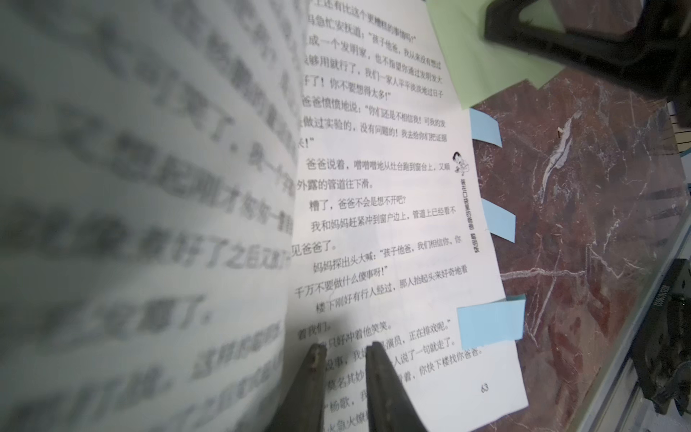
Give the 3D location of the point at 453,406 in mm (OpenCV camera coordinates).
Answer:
(61, 100, 135)

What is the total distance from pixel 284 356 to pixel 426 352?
77 mm

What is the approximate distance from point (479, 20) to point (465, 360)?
18.4cm

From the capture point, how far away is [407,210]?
12.8cm

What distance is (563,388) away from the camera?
19.0 centimetres

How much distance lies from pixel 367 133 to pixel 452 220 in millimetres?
72

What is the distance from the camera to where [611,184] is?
0.27 m

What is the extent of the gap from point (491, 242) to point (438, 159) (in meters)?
0.07

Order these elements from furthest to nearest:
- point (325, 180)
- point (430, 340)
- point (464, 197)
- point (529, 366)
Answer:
point (529, 366)
point (464, 197)
point (430, 340)
point (325, 180)

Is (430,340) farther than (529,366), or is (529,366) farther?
(529,366)

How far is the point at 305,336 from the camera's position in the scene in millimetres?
98

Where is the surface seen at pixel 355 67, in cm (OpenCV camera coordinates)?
(0.5, -6.6, 11.5)

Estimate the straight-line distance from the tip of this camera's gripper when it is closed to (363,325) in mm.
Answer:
19

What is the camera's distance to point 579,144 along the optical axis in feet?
0.78

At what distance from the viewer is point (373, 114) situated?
0.12m

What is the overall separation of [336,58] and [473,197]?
11.3 centimetres

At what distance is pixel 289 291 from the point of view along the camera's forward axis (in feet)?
0.31

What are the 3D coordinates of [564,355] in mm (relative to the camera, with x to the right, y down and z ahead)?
(177, 106, 195)

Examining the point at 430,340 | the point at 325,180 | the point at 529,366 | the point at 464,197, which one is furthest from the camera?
the point at 529,366

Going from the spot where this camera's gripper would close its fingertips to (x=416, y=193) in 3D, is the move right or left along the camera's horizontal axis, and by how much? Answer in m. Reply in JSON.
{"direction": "right", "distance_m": 0.039}

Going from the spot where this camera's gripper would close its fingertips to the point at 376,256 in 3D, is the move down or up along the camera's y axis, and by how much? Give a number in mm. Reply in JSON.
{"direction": "up", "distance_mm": 32}

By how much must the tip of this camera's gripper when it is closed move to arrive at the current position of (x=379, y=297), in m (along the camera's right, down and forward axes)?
(0.017, -0.013, 0.021)

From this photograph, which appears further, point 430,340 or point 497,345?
point 497,345

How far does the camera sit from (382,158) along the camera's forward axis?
121mm

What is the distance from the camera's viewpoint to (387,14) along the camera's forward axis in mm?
128

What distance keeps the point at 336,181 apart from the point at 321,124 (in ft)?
0.08
